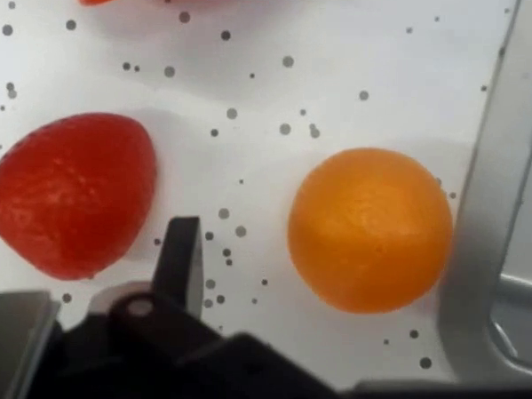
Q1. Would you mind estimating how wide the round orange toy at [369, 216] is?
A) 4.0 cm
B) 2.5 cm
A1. A

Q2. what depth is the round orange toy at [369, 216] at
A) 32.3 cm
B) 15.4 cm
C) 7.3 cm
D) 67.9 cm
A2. B

